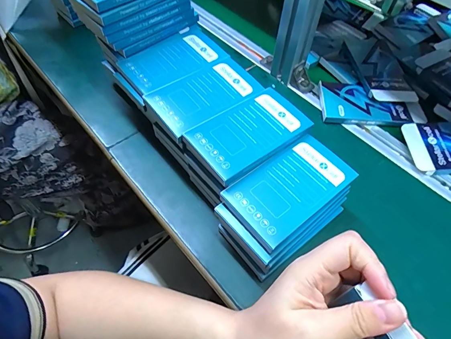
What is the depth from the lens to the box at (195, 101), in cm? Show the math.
Edges: (153, 123), (241, 67)
Actual size parallel to the image plane ~ 12.6 cm
Size in pixels = sqrt((241 - 153)**2 + (123 - 67)**2) = 104 px
Focal length ~ 310 px
Depth = focal length * actual size / size in pixels = 310 * 12.6 / 104 = 37.6 cm
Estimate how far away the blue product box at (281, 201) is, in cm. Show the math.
Edges: (244, 226), (328, 148)
Actual size parallel to the image plane ~ 12.0 cm
Size in pixels = sqrt((328 - 244)**2 + (226 - 148)**2) = 115 px
Depth = focal length * actual size / size in pixels = 310 * 12.0 / 115 = 32.3 cm
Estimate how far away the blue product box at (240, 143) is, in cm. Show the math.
Edges: (201, 164), (291, 103)
Actual size parallel to the image plane ~ 12.2 cm
Size in pixels = sqrt((291 - 201)**2 + (164 - 103)**2) = 109 px
Depth = focal length * actual size / size in pixels = 310 * 12.2 / 109 = 34.7 cm
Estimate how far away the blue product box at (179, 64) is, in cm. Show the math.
Edges: (127, 81), (213, 41)
Actual size parallel to the image plane ~ 12.8 cm
Size in pixels = sqrt((213 - 127)**2 + (81 - 41)**2) = 95 px
Depth = focal length * actual size / size in pixels = 310 * 12.8 / 95 = 41.8 cm
